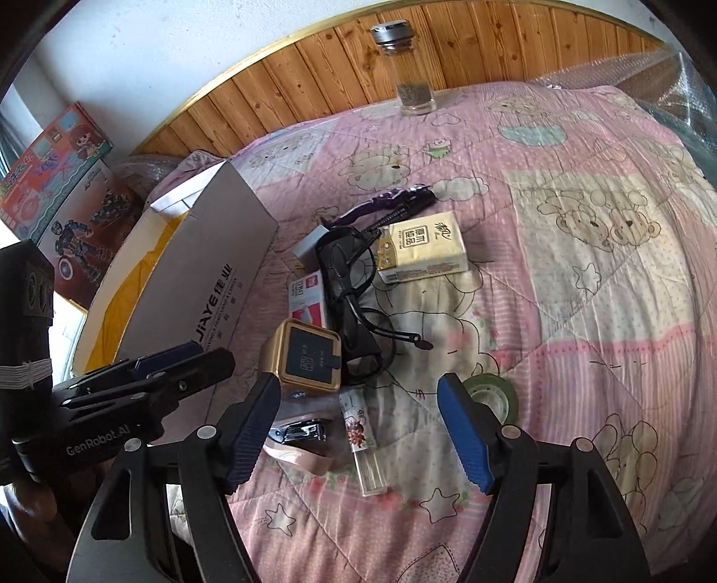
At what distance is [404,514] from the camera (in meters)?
0.144

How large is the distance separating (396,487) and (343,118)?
62.1cm

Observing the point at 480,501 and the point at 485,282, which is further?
the point at 485,282

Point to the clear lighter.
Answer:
[363,442]

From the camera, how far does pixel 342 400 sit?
200mm

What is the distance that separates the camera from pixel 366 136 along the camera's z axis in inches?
16.13

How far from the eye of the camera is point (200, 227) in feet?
0.799

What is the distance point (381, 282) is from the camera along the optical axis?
0.814 feet

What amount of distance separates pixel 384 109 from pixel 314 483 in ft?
1.980

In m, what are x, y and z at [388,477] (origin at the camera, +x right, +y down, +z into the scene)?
(0.021, 0.119, 0.162)

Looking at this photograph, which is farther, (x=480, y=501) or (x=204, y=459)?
(x=480, y=501)

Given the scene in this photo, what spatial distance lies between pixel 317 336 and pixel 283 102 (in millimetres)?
618

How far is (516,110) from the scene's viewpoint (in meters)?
0.319

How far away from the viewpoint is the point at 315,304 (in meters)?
0.242

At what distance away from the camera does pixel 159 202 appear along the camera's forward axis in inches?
13.31

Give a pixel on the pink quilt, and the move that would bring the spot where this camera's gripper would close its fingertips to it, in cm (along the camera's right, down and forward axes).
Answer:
(583, 337), offset (16.6, -1.2, 2.5)

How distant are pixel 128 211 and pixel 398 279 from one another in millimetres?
983

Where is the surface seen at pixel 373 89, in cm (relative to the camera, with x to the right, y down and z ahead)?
(3.5, -47.4, 47.2)

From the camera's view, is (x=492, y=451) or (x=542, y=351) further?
(x=542, y=351)
